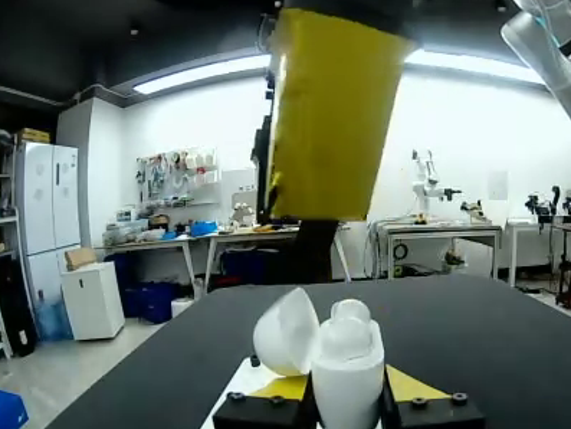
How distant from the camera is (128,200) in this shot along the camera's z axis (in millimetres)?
3552

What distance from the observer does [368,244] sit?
2.965m

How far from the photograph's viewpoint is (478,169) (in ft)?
9.080

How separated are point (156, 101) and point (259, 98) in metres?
1.438

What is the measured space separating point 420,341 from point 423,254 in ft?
9.512

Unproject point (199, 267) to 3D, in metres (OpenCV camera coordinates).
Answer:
(-0.938, 0.530, 3.136)

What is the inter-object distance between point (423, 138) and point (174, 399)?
3213mm

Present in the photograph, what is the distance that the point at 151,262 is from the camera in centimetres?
329.5

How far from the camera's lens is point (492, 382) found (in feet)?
0.729

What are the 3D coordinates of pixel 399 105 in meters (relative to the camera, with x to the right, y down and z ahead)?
(1.154, -1.203, 2.961)

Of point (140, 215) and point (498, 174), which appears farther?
point (140, 215)

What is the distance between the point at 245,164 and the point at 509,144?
9.760ft

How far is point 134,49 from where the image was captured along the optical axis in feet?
9.045

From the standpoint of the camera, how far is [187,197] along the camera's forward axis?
3.330 metres

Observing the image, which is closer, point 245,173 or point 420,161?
point 420,161

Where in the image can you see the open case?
(344,367)

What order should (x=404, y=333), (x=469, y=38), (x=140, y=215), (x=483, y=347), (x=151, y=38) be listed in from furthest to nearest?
1. (x=140, y=215)
2. (x=151, y=38)
3. (x=469, y=38)
4. (x=404, y=333)
5. (x=483, y=347)

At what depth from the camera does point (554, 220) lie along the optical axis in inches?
81.51
